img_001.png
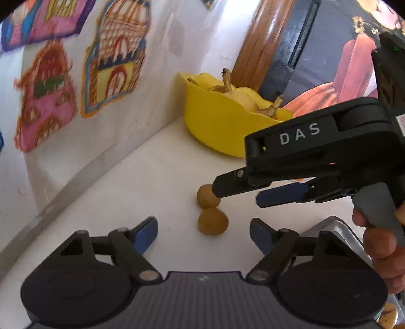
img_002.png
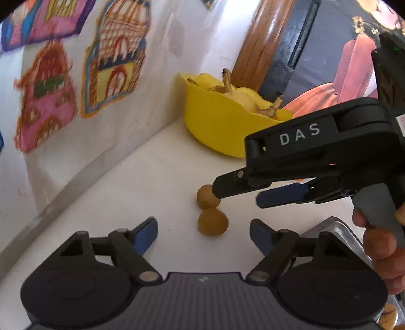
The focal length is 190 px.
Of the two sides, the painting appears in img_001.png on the left.
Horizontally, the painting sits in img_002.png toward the left.
